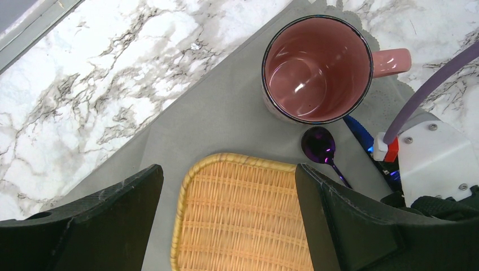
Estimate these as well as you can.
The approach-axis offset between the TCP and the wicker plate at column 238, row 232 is 3.0 centimetres.
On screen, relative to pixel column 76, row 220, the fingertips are higher.
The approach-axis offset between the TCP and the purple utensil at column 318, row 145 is 9.8 centimetres.
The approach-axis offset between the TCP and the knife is 7.1 centimetres.
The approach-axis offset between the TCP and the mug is 17.3 centimetres.
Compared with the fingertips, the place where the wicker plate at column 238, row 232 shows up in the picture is lower.
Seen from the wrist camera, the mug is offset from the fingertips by 10.5 centimetres to the right.
